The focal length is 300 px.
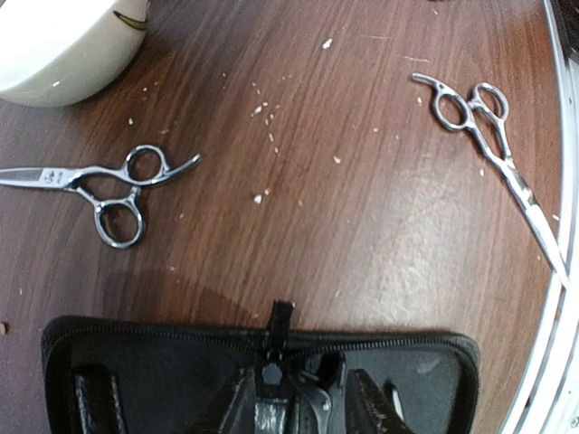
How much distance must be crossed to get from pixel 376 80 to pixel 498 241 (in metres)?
0.116

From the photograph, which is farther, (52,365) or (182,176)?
(182,176)

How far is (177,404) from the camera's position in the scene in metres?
0.115

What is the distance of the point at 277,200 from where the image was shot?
147mm

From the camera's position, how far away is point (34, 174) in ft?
0.464

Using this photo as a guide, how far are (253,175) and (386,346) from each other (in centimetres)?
10.3

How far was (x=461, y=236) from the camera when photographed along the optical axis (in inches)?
5.80

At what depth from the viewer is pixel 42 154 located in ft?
0.483

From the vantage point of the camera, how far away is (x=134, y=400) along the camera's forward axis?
10.7 cm

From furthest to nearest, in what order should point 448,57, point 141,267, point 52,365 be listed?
point 448,57 > point 141,267 > point 52,365

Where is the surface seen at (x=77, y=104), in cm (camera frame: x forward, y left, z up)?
(15.2, 14.3, 7.9)

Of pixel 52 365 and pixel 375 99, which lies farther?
pixel 375 99

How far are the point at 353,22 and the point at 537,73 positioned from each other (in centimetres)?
15.2

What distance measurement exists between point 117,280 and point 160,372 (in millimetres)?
56

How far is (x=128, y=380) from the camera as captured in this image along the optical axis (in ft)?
0.353

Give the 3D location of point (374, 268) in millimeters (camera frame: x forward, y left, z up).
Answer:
(144, -38, -21)

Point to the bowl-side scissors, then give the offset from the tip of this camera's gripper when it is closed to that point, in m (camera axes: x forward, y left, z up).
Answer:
(56, 177), offset (0.047, 0.143, 0.082)

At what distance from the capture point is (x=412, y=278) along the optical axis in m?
0.144
